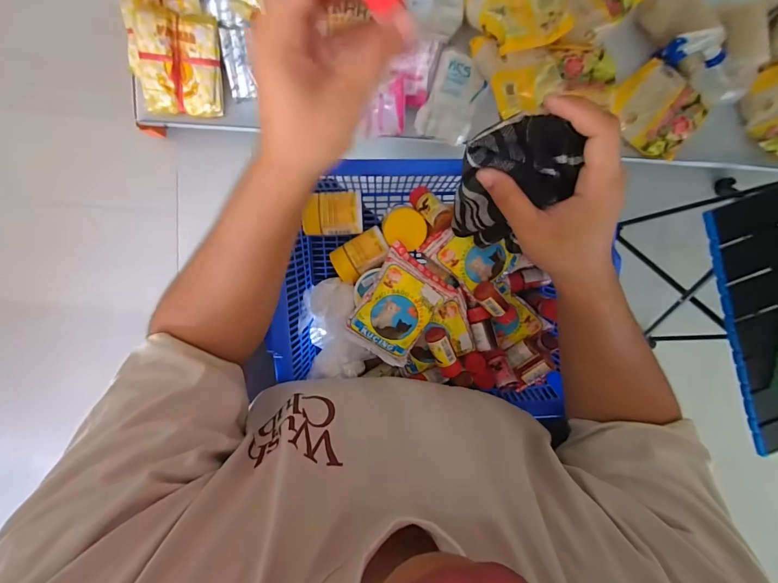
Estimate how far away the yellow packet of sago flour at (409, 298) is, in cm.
37.1
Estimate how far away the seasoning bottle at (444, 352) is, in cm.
39.0
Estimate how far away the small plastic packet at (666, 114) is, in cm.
75.7
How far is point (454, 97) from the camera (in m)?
0.710
